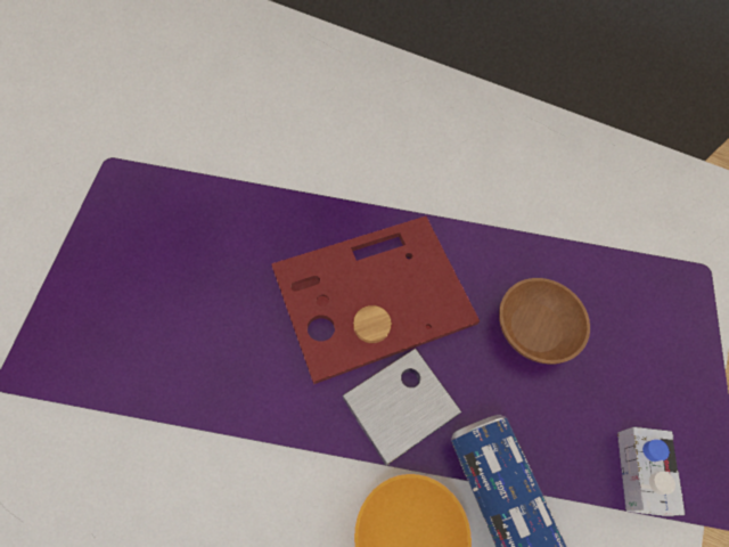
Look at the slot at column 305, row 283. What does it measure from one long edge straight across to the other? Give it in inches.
0.4
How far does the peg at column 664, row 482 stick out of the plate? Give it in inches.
0.3
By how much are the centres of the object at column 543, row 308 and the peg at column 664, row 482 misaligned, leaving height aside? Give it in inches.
6.7
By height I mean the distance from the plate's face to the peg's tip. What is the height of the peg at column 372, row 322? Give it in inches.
0.3
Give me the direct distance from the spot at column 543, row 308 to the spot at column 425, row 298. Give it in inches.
5.0
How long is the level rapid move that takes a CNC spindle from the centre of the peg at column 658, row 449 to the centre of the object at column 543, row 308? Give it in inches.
5.8
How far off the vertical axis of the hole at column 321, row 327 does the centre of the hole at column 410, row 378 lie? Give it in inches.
3.9
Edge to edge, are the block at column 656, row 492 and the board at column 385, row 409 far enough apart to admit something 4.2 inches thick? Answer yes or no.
yes
